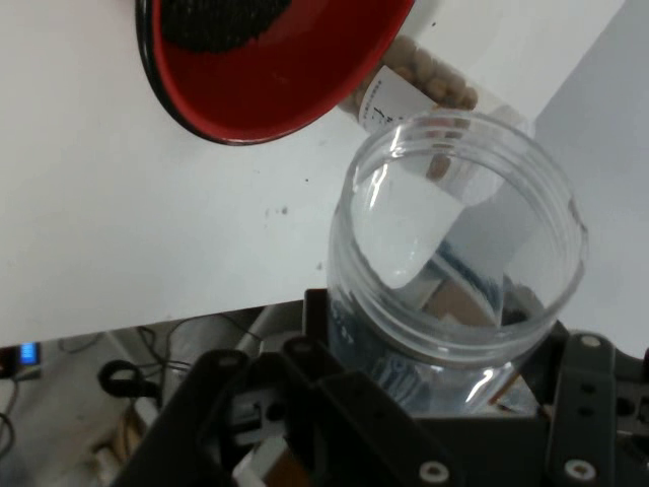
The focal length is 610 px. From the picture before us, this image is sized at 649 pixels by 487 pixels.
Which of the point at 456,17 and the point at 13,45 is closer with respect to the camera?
the point at 13,45

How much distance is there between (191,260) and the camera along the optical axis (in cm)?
42.8

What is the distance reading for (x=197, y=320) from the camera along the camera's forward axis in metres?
1.590

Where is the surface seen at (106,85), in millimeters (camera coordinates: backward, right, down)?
(-284, -100, -72)

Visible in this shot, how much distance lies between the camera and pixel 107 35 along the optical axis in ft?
0.876

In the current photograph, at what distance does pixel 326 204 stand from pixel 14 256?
26.1cm

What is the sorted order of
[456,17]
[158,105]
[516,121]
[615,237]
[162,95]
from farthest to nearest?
[615,237] > [456,17] > [516,121] > [158,105] > [162,95]

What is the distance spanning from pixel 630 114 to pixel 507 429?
973mm

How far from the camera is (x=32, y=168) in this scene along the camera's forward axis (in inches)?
11.22

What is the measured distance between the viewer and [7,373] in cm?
72.6

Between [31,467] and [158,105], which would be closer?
[158,105]

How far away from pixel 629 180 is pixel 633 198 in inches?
1.17

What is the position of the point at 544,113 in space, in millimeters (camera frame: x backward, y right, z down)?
(-1025, 363, -215)

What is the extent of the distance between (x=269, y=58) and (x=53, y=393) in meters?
1.412

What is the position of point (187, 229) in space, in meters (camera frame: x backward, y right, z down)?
(-0.400, -0.090, -0.008)

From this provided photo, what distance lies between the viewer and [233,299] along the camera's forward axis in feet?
1.681

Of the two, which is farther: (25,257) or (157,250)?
(157,250)

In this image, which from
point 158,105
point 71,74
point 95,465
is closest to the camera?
point 71,74

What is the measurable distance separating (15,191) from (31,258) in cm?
4.8

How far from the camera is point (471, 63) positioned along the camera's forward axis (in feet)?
1.752

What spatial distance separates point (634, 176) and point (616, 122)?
89mm

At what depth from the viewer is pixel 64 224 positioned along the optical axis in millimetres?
322

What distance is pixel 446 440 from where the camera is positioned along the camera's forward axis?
11.1 centimetres
